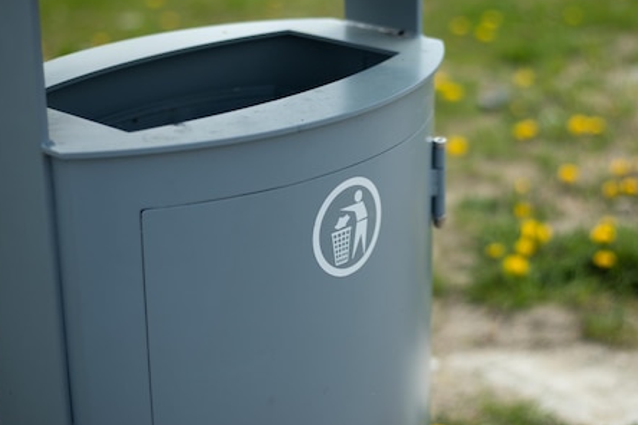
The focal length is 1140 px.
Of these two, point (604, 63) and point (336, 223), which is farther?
point (604, 63)

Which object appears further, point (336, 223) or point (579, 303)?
point (579, 303)

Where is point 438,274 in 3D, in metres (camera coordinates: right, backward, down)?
(0.41, -3.88, 0.21)

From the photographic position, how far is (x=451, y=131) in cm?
484

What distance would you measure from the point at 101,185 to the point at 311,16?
4.20 metres

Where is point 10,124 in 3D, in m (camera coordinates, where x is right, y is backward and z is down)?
(-0.51, -1.91, -0.15)

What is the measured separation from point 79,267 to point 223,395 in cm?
34

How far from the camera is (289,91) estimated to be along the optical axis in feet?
8.76

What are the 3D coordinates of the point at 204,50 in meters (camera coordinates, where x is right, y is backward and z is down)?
(-0.25, -2.52, -0.36)

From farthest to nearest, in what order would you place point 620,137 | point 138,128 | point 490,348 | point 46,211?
point 620,137 > point 490,348 > point 138,128 > point 46,211

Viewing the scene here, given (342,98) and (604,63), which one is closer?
(342,98)

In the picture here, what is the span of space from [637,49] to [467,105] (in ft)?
3.33

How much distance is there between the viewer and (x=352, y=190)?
2.06 m

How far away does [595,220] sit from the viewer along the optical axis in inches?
162

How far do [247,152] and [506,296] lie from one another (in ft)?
6.56

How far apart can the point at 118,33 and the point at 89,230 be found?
4.16 metres

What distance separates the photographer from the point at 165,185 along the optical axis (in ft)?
6.09

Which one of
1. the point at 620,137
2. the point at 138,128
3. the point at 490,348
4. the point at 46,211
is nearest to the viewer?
the point at 46,211

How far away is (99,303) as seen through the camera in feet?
6.22

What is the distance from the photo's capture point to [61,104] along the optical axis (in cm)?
229

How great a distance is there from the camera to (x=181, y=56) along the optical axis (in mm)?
2491

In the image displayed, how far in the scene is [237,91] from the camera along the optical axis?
8.49 ft

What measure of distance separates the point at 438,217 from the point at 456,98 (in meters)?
2.65
